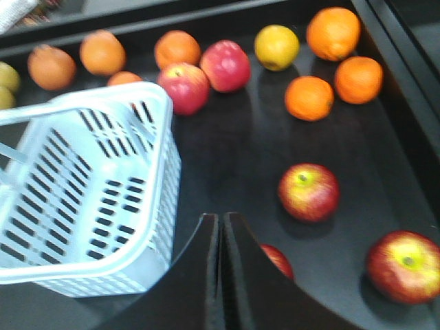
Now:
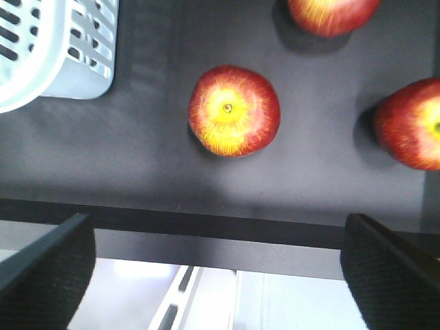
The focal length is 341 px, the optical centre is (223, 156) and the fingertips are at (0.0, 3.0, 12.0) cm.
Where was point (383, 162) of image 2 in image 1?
[393, 313]
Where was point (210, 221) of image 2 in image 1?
out of view
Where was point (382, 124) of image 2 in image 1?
[368, 269]
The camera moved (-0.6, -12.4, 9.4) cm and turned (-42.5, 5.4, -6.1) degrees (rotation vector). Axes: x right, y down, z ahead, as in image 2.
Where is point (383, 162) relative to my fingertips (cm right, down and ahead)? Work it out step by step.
Same point in image 1: (393, 313)
Lens distortion: small
With the camera's turn undone = (393, 313) rotated by (42.5, -5.4, 6.1) degrees = (342, 60)
Shift in y = 60 - 162 = -102 px
Pixels from centre = 60 - 156 = -96 px
Depth = (focal length * move down - pixels from centre * move ahead) / shift = (341 * (-12.4) - (-96) * 9.4) / (-102) = (-4228.4 - (-902.4)) / (-102) = -3326 / (-102) = 32.6 cm
Right of the camera ~ 15.0 cm
Down from the camera ~ 0.5 cm
From the fingertips = (right, down, depth) - fingertips = (15.0, 0.5, 32.6) - (0.0, 3.0, 12.0) = (15.0, -2.5, 20.6) cm
Would the fingertips close on that exact spot? no
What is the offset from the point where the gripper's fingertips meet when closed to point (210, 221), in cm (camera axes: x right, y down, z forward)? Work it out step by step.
Same point in image 1: out of view, so can't triangulate
Depth by eye ~ 31.7 cm
Right of the camera = (x - centre x) * depth / focal length = (210 - 223) * 31.7 / 341 = -1.2 cm
Down from the camera = (y - centre y) * depth / focal length = (221 - 156) * 31.7 / 341 = 6.0 cm
From the fingertips = (right, down, depth) - fingertips = (-1.2, 6.0, 31.7) - (0.0, 3.0, 12.0) = (-1.2, 3.0, 19.7) cm
Would the fingertips close on that exact spot? no
